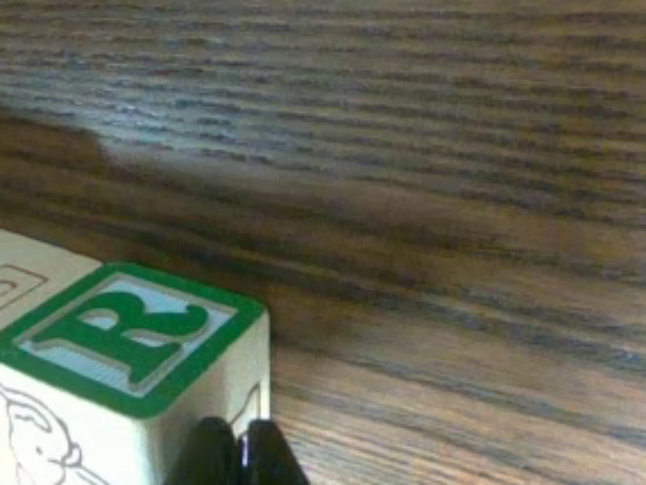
Operator: What's the as-the-crow-flies distance from the surface at column 196, row 171 to the surface at column 128, row 241? Use a full sentence.
Robot: From the surface at column 196, row 171 to the surface at column 128, row 241 it is 2.0cm.
Operator: Figure out whether the surface at column 82, row 372 or the surface at column 26, row 196 is nearer the camera. Use a full sentence.
Robot: Comparing the surface at column 26, row 196 with the surface at column 82, row 372, the nearer to the camera is the surface at column 82, row 372.
Operator: How far is the surface at column 196, row 171 from where the picture was taken? Use a full sentence.
Robot: From where the picture was taken, the surface at column 196, row 171 is about 10.6cm away.
Operator: From the viewpoint of this shot, is the surface at column 354, row 261 under 4cm away? Answer yes or no.
Robot: no
